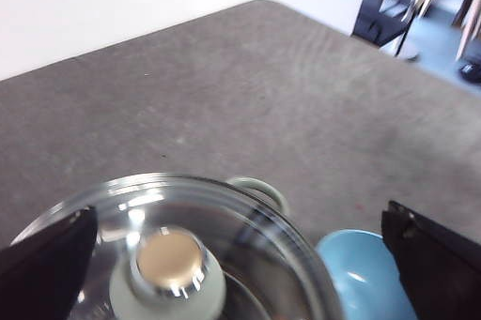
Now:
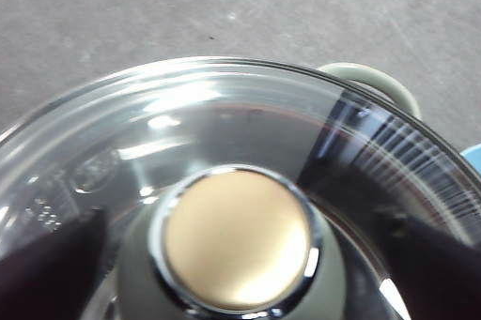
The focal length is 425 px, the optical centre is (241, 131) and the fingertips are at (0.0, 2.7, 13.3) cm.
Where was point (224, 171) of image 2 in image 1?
[169, 233]
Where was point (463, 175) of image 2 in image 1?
[303, 242]
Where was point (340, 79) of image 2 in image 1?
[239, 188]
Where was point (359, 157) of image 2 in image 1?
[247, 234]
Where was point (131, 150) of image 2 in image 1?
[110, 235]
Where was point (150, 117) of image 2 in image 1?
[121, 211]
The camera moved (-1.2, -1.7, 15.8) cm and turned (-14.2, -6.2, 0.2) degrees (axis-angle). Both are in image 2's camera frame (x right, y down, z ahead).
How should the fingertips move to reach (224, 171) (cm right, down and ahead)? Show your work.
Same point in image 1: (169, 233)
Lens distortion: small
Corrected for the turn = (169, 233) rotated by (14.2, 6.2, -0.2) degrees = (217, 125)
Parallax in y = 125 - 171 = -46 px
Pixels from centre = 125 - 131 = -6 px
Depth = (focal length * move down - pixels from centre * move ahead) / parallax = (425 * (-1.7) - (-6) * 15.8) / (-46) = (-722.5 - (-94.8)) / (-46) = -627.7 / (-46) = 13.6 cm
Right of the camera = (x - centre x) * depth / focal length = (224 - 241) * 13.6 / 425 = -0.5 cm
Down from the camera = (y - centre y) * depth / focal length = (171 - 131) * 13.6 / 425 = 1.3 cm
From the fingertips = (right, down, depth) - fingertips = (-0.5, 1.3, 13.6) - (0.0, 2.7, 13.3) = (-0.5, -1.4, 0.3) cm
If I closed now, would that point be between the fingertips? maybe
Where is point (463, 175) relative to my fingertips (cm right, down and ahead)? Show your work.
Same point in image 1: (303, 242)
Lens distortion: small
Corrected for the turn = (303, 242) rotated by (14.2, 6.2, -0.2) degrees = (348, 135)
Parallax in x = 348 - 463 = -115 px
Pixels from centre = 348 - 241 = 107 px
Depth = (focal length * move right - pixels from centre * move ahead) / parallax = (425 * (-1.2) - 107 * 15.8) / (-115) = (-510 - 1690.6) / (-115) = -2200.6 / (-115) = 19.1 cm
Right of the camera = (x - centre x) * depth / focal length = (463 - 241) * 19.1 / 425 = 10.0 cm
Down from the camera = (y - centre y) * depth / focal length = (175 - 131) * 19.1 / 425 = 2.0 cm
From the fingertips = (right, down, depth) - fingertips = (10.0, 2.0, 19.1) - (0.0, 2.7, 13.3) = (10.0, -0.7, 5.8) cm
If I closed now, would that point be between the fingertips? no
